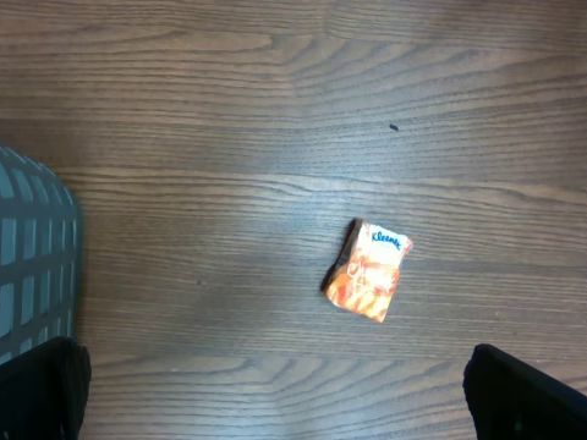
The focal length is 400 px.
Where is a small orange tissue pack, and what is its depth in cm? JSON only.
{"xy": [363, 279], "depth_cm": 32.4}
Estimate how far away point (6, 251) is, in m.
0.201
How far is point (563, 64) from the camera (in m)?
0.360
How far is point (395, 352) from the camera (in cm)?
35.7
